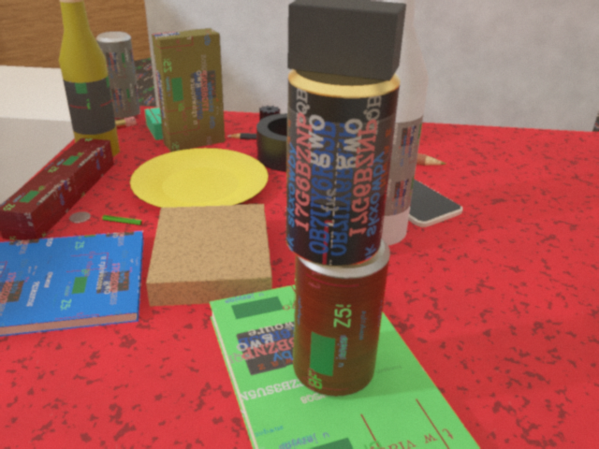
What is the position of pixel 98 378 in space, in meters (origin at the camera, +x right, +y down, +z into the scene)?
(-0.167, 0.128, 0.471)

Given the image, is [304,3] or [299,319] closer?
[304,3]

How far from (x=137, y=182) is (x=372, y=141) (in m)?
0.48

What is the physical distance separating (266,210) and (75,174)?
24.1cm

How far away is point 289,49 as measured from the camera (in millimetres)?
324

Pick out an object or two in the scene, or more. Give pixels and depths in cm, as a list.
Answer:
- plate (198, 179): 77.0 cm

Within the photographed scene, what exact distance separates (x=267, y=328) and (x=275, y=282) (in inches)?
3.65

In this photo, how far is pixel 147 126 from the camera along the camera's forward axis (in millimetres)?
932

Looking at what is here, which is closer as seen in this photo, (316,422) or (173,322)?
(316,422)

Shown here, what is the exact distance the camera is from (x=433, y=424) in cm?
41.6

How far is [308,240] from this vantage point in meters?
0.36

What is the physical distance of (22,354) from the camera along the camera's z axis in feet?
1.61

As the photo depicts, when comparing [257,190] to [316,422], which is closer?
[316,422]

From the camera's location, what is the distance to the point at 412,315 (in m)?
0.55

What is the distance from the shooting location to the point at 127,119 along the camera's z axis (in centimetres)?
92.1

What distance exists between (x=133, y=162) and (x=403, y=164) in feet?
1.36

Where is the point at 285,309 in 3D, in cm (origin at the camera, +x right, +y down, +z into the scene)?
(-1.3, 7.8, 52.2)

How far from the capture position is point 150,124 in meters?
0.90
